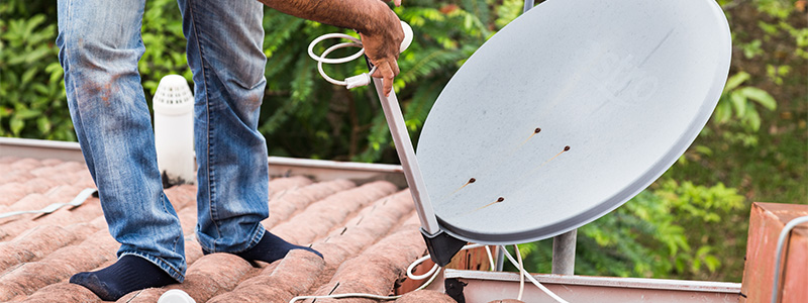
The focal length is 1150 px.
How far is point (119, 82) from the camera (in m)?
2.369
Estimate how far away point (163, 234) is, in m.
2.440
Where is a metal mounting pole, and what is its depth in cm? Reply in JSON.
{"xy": [407, 159], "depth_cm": 228.9}
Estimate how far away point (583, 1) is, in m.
2.551
